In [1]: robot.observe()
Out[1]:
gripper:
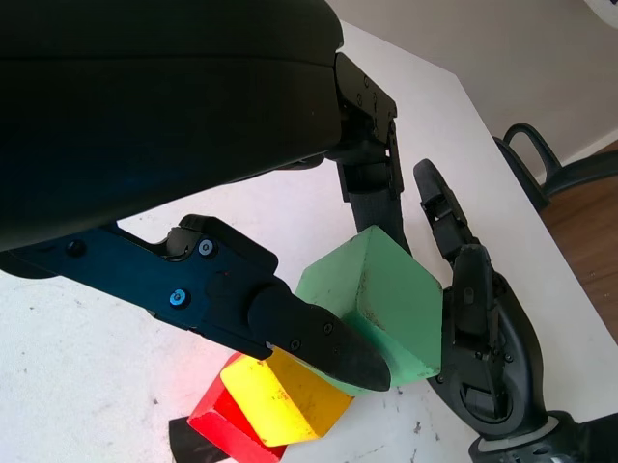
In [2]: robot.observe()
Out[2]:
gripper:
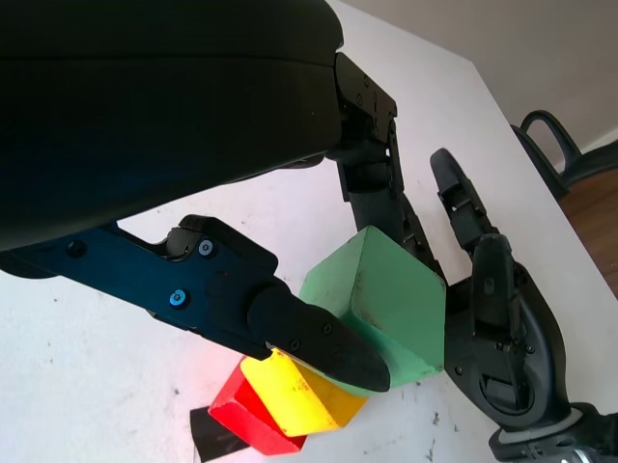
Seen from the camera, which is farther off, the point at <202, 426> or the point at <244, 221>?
point at <244, 221>

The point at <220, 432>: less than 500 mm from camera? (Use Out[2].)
Yes

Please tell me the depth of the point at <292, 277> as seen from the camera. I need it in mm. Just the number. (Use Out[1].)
306

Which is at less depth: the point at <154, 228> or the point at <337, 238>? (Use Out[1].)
point at <154, 228>

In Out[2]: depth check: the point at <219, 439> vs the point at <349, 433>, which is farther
point at <349, 433>

